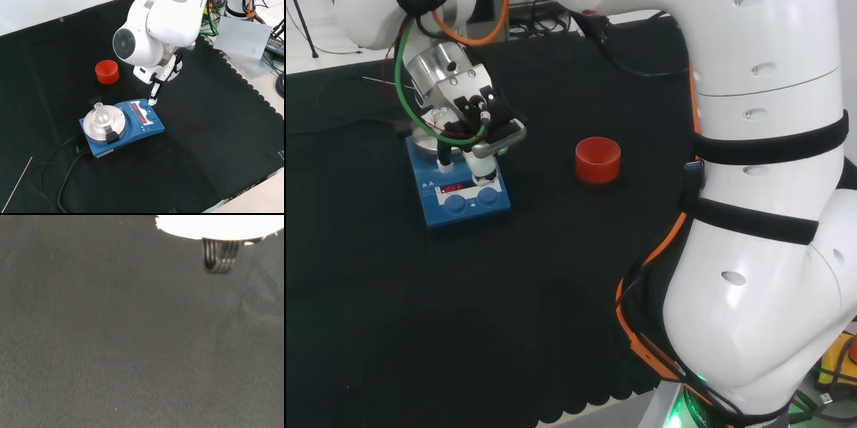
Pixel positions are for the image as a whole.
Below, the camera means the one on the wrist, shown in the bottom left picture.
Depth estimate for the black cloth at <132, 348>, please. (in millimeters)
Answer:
About 269 millimeters
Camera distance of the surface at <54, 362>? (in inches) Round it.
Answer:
About 10 inches
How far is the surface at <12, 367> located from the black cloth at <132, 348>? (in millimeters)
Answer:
About 116 millimeters
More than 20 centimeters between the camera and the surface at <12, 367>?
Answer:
Yes
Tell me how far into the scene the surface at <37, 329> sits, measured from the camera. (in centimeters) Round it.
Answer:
About 27 centimeters
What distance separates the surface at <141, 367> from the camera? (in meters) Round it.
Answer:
About 0.27 meters
